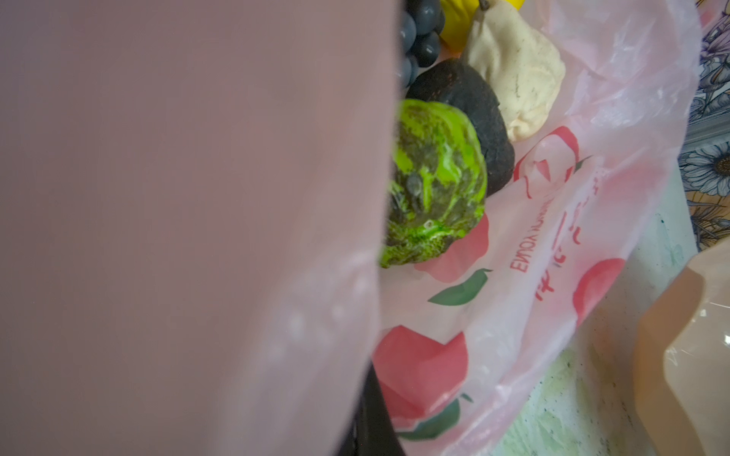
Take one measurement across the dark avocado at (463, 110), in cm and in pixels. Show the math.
Actual size ≈ 6.8 cm
Opposite edges: (429, 69), (513, 170)
Size in the image = √((513 − 429)² + (170 − 69)²) = 131 px
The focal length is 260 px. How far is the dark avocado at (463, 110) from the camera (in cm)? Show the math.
Depth = focal length × actual size / size in the image = 260 × 6.8 / 131 = 13.5 cm
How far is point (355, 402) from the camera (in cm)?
7.1
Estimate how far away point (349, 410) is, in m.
0.071
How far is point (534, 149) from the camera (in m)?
0.149
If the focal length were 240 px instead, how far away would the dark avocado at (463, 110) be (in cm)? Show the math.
Depth = focal length × actual size / size in the image = 240 × 6.8 / 131 = 12.5 cm
